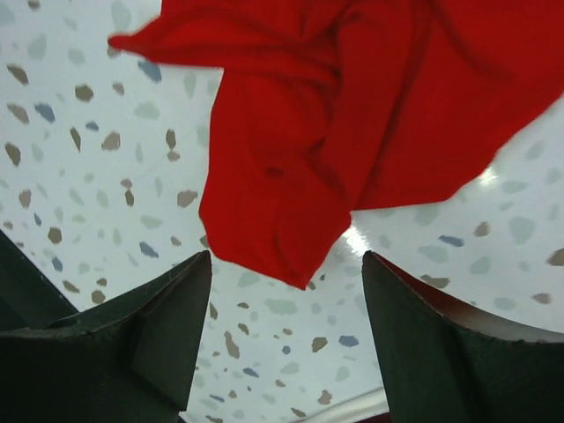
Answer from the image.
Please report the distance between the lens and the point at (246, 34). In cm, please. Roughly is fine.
About 21 cm from the camera.

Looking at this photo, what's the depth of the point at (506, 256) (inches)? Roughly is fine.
The point at (506, 256) sits about 9 in away.

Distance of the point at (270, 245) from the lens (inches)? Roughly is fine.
9 in from the camera.

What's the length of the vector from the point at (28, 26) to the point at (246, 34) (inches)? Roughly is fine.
About 7 in apart.

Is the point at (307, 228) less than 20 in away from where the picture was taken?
Yep.

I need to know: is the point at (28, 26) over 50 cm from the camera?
Nope.

